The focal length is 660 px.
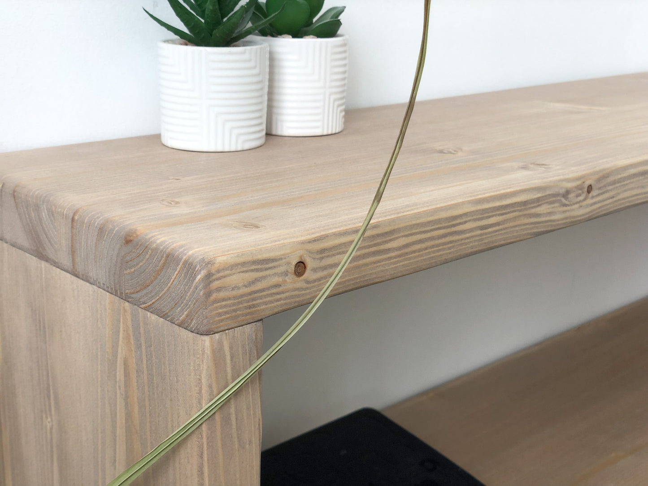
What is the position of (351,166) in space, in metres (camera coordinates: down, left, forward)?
(-0.06, -0.02, 0.50)

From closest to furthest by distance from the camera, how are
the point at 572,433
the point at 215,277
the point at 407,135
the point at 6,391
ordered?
the point at 215,277
the point at 6,391
the point at 407,135
the point at 572,433

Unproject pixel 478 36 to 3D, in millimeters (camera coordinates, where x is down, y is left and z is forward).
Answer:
(-282, -211, 900)

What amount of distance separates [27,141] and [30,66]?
62mm

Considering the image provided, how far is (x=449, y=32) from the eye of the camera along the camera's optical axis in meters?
0.86

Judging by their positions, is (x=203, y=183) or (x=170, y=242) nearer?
(x=170, y=242)

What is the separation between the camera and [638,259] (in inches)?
52.7

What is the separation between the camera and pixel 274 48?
0.59 m

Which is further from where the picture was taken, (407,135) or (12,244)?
(407,135)

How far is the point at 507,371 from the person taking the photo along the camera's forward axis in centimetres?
109

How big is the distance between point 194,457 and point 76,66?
1.25ft

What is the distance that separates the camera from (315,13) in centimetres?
60

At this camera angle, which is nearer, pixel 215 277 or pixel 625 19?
pixel 215 277

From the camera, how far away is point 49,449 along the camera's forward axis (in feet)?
1.57

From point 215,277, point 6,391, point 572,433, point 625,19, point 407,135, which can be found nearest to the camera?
point 215,277

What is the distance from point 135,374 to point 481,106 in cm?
56

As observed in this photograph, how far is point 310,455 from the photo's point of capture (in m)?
0.79

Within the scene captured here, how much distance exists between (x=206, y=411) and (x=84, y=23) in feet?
1.29

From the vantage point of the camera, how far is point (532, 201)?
0.45 meters

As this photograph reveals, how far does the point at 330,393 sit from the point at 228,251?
61 centimetres

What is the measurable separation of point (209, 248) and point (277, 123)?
0.31m

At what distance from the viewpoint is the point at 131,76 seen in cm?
61

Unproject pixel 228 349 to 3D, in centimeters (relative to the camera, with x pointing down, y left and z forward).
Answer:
(5, 5, 33)
